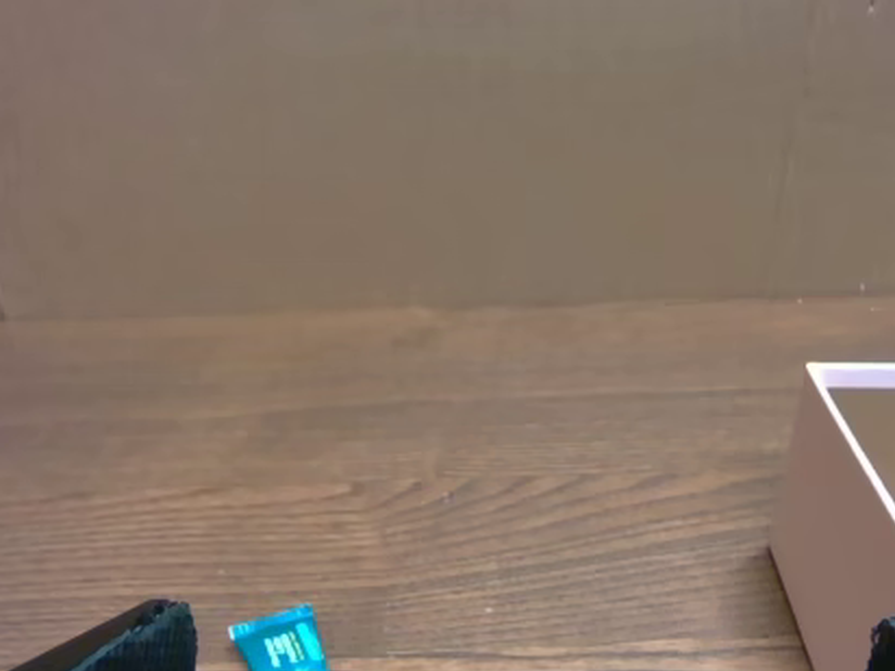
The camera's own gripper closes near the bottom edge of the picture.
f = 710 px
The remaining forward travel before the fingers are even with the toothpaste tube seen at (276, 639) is 145 mm.
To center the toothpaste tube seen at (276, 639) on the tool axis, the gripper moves 103 mm to the left and 148 mm down.
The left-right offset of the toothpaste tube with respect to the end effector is 103 mm to the left.
